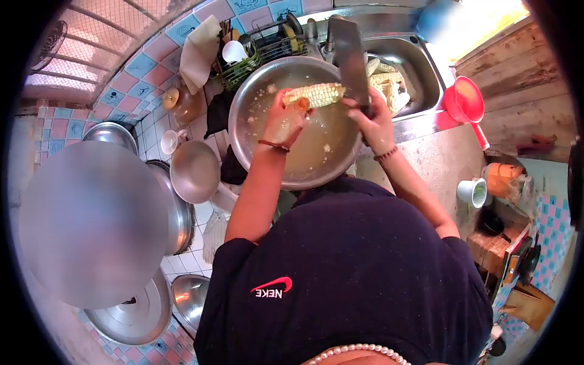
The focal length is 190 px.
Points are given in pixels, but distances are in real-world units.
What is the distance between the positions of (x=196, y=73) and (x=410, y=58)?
3.007 ft

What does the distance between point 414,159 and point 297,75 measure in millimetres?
1224

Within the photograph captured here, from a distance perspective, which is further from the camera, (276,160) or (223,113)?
(223,113)

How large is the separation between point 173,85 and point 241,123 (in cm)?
36.7

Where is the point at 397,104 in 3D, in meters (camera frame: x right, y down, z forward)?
(0.367, -0.289, 0.571)

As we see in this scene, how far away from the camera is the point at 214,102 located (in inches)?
23.49

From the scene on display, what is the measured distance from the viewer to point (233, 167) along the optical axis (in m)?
0.664

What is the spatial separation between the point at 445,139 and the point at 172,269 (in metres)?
2.135

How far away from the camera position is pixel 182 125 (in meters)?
0.559

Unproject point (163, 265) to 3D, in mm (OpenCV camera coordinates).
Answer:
(-669, 413, 703)

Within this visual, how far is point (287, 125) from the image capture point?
1.113ft

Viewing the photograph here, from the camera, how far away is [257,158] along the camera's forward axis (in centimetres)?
35.6

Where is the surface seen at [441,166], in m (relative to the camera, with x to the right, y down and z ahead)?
(1.230, -0.144, 1.245)

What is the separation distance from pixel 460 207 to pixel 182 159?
208.4 centimetres

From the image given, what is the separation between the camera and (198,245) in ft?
2.214

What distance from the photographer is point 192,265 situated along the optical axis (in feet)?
2.273

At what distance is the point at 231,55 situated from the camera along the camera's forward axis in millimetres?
408

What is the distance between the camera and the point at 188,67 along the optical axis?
37.8 cm

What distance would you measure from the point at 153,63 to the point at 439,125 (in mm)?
1046
